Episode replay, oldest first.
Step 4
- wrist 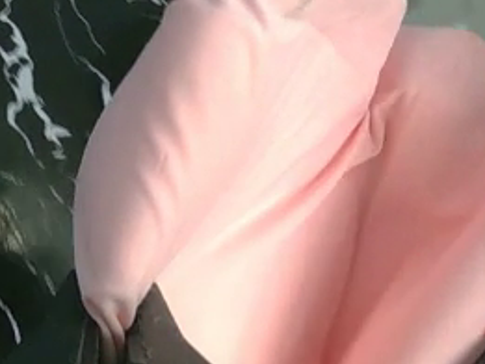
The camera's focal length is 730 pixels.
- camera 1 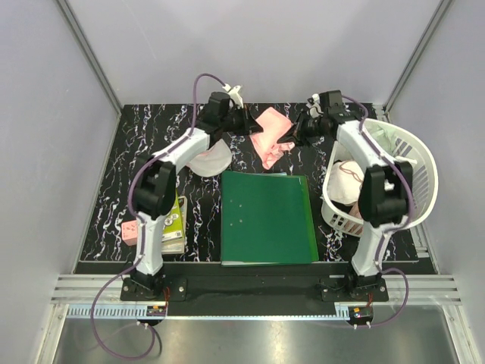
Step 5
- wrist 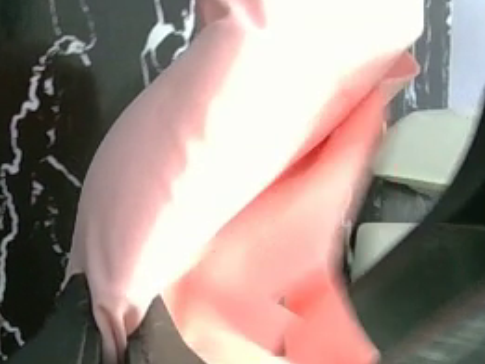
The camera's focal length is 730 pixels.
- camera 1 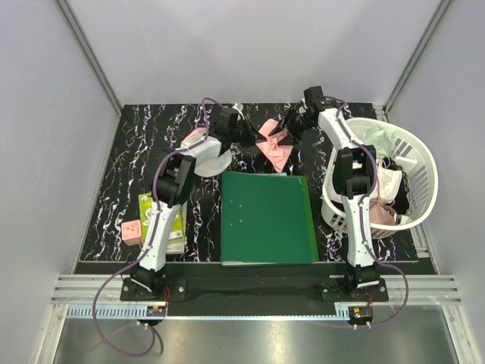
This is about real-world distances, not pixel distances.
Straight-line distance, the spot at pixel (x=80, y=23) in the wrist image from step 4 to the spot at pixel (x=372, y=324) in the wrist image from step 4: 23.1 centimeters.
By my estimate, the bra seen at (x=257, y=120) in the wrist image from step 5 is 13.4 centimeters from the camera.
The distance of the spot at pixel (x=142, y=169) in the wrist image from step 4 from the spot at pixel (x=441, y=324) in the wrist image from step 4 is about 9.8 centimeters.
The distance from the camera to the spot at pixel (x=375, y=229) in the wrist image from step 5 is 40.3 centimeters.
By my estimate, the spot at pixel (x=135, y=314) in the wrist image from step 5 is 11.5 centimeters from the camera.
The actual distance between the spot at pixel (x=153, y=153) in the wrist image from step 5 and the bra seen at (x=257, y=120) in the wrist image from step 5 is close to 2.1 centimeters.
